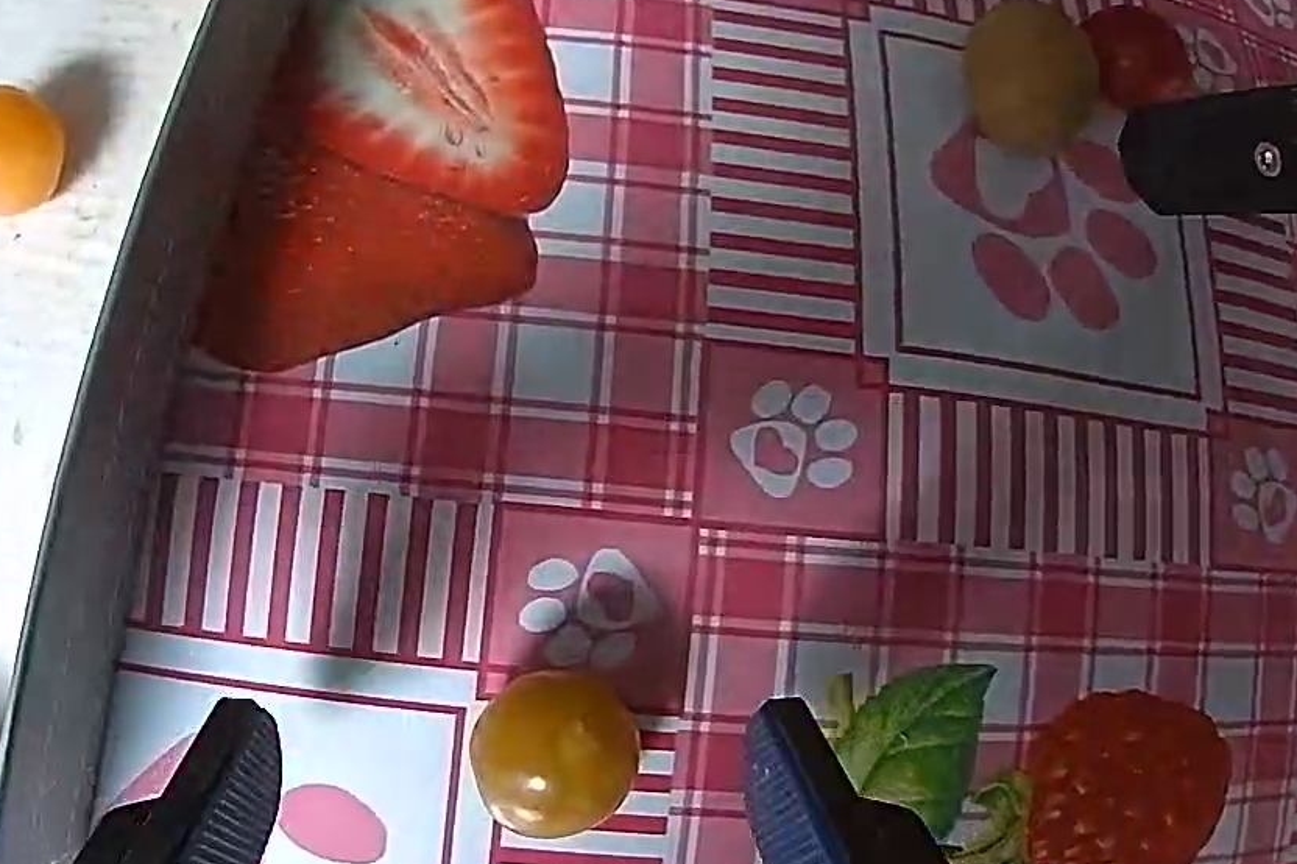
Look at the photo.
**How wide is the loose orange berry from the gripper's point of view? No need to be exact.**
2 centimetres.

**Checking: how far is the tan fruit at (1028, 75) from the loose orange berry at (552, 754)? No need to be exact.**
13 centimetres.

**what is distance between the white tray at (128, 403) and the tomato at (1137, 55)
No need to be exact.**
18 centimetres.

